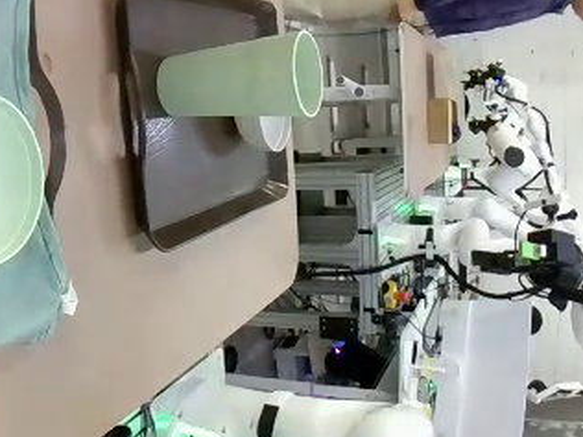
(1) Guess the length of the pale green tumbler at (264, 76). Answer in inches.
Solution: 6.7 inches
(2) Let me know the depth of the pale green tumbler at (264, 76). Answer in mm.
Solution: 615 millimeters
